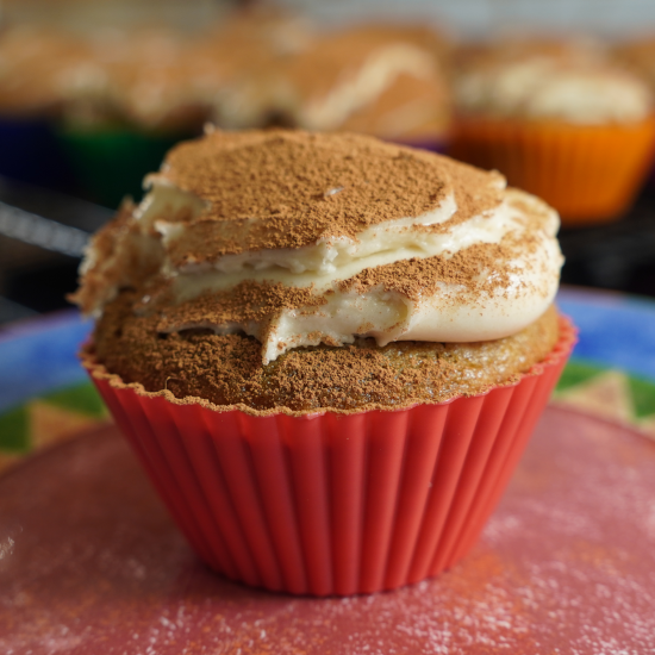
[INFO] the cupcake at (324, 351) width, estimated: 0.066 m
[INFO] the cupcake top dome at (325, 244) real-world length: 0.065 m
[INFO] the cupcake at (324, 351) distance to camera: 0.158 m
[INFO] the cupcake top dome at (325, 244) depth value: 0.155 m
